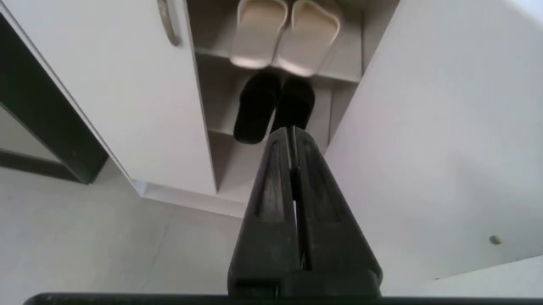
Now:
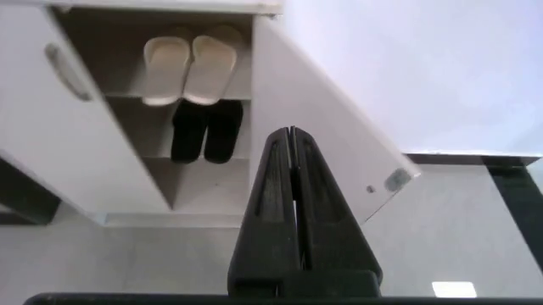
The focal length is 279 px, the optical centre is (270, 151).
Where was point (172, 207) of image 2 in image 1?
[218, 190]
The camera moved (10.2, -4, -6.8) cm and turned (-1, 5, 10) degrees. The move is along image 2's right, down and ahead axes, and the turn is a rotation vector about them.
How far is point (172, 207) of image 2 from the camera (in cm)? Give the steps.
Match in image 1: (218, 190)
Lens distortion: small
Without the rotation = (218, 190) rotated by (1, -5, -10) degrees = (200, 196)
Parallax in x = 200 - 172 = 28 px
Pixels from centre = 200 - 270 = -70 px
Depth = (focal length × move right - pixels from centre × move ahead) / parallax = (279 × 10.2 - (-70) × (-6.8)) / 28 = (2845.8 - 476) / 28 = 2369.8 / 28 = 84.6 cm
